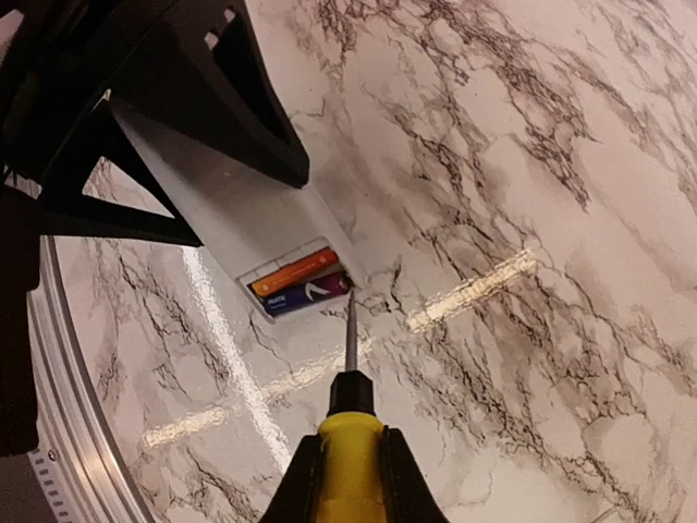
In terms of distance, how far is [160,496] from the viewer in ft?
0.727

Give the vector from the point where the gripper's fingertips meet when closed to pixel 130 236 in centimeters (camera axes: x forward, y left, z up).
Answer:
(4.1, 8.6, 6.0)

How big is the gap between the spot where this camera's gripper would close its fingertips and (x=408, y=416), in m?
0.130

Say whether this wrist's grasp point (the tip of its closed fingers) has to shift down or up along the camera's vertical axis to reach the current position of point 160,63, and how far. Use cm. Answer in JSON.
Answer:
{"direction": "up", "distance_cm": 9.5}

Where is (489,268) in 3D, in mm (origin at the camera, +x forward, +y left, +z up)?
(217, -91, -6)

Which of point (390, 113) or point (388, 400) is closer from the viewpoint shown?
point (388, 400)

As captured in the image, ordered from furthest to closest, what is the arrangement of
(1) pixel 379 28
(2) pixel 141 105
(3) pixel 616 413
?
(1) pixel 379 28, (3) pixel 616 413, (2) pixel 141 105

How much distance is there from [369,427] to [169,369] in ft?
0.644

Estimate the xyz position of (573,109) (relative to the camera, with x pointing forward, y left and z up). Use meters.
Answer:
(0.225, -0.171, 0.110)

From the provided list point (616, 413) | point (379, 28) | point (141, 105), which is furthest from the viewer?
point (379, 28)

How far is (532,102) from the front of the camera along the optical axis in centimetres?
23.0

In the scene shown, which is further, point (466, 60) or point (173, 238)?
point (466, 60)

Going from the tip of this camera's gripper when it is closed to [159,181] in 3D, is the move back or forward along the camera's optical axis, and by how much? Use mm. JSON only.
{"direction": "forward", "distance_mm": 43}

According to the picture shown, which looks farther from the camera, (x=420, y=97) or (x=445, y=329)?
(x=420, y=97)

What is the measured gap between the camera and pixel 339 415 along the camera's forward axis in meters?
0.092

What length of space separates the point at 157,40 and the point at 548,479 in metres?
0.286

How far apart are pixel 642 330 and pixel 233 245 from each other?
25.8 centimetres

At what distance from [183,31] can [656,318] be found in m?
0.297

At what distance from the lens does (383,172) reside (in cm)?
23.7

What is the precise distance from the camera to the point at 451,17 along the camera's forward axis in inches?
9.85

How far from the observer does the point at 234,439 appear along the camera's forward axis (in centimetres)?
22.2

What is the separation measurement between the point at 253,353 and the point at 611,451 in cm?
25.2

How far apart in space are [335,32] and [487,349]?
0.840ft

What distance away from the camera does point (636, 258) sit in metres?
0.203

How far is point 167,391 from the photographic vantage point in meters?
0.233

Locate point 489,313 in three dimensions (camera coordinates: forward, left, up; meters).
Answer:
(0.213, -0.090, -0.033)

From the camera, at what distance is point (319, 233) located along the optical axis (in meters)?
0.145
